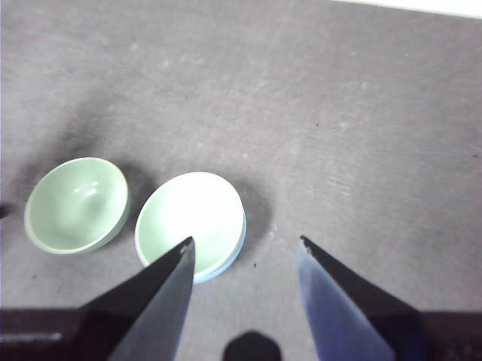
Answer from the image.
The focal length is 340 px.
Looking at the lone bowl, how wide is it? 135 mm.
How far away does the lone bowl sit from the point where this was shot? 495 mm.
